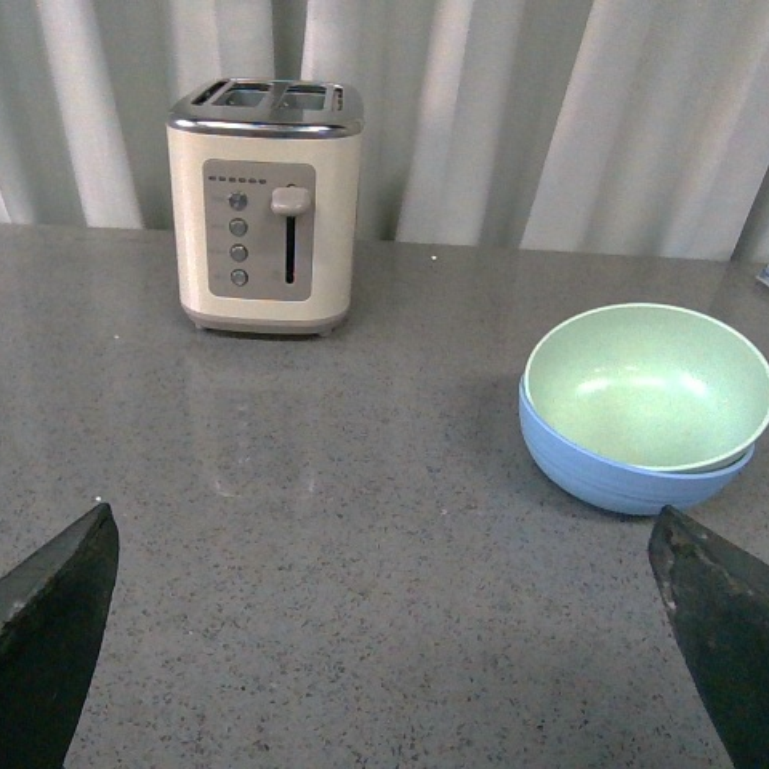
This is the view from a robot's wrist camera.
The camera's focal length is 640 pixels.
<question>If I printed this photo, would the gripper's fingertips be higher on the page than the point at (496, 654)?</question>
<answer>yes</answer>
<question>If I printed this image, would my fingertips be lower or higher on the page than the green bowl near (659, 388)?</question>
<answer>lower</answer>
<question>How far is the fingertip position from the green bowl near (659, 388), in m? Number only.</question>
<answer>0.387</answer>
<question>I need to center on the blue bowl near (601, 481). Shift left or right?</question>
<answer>right</answer>
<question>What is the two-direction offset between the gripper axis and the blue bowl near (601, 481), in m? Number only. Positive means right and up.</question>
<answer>0.146, -0.146</answer>
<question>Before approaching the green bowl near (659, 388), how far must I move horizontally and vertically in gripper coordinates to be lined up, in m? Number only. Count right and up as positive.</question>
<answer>0.218, -0.138</answer>
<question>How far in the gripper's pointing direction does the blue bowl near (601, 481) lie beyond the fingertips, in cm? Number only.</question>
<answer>19.9</answer>
